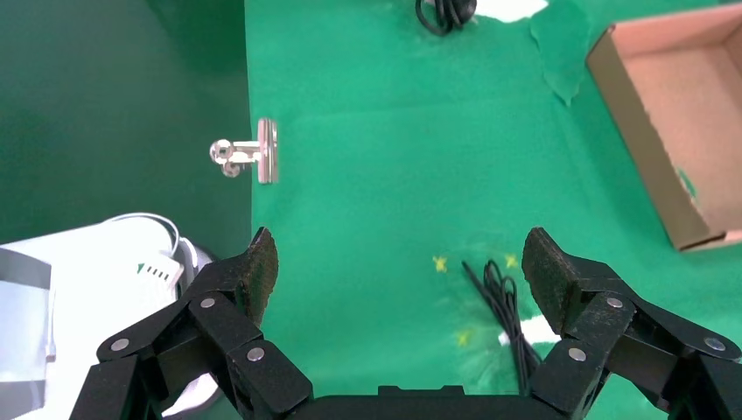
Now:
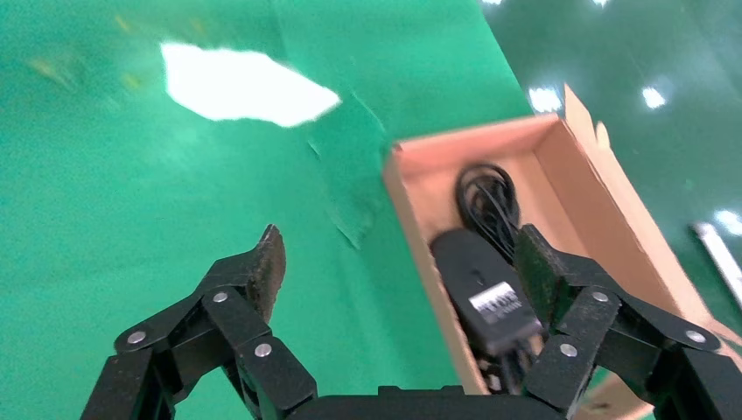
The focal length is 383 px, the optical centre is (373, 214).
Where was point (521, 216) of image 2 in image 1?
[709, 97]
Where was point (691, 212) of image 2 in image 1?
out of view
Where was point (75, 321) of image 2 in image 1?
[386, 129]
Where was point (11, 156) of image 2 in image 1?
[334, 30]
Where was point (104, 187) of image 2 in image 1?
[391, 52]
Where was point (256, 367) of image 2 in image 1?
on the gripper
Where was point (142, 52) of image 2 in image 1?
out of view
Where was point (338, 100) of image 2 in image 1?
[548, 1]
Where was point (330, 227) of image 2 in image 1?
[547, 90]
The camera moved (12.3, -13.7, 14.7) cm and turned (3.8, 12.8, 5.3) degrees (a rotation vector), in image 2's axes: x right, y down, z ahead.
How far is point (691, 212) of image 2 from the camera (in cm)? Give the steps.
Same point in image 1: out of view, so can't triangulate
Estimated depth: about 100.9 cm
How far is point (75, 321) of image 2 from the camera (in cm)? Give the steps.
Same point in image 1: (386, 129)
Lens distortion: small
Without the rotation = (386, 129) rotated by (-3.8, -12.8, -5.3) degrees = (293, 157)
Parallax in x = 293 - 75 = 218 px
Pixels from centre = 293 - 373 = -80 px
Depth = (focal length * move right - pixels from centre * move ahead) / parallax = (383 * 12.3 - (-80) * 14.7) / 218 = (4710.9 - (-1176)) / 218 = 5886.9 / 218 = 27.0 cm
